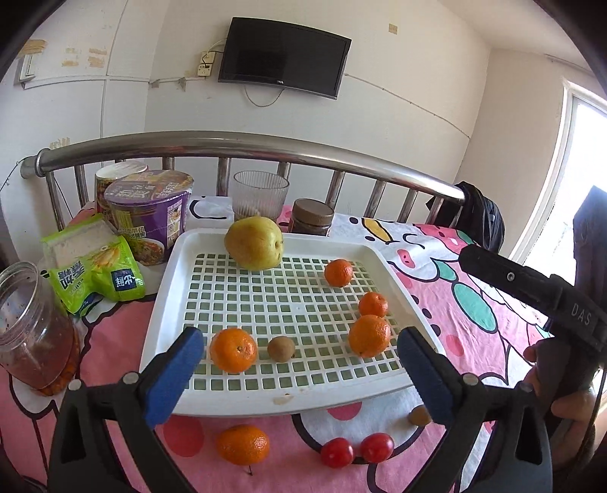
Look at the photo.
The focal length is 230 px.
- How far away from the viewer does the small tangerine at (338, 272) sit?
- 0.304 meters.
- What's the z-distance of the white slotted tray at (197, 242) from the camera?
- 0.312 meters.
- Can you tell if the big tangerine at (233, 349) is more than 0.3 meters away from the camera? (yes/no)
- No.
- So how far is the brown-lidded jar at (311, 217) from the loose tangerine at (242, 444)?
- 0.318 meters.
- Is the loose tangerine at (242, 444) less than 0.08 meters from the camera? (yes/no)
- No.
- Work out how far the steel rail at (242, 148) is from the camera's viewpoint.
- 0.458 meters.
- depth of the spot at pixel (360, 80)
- 1.193 meters.
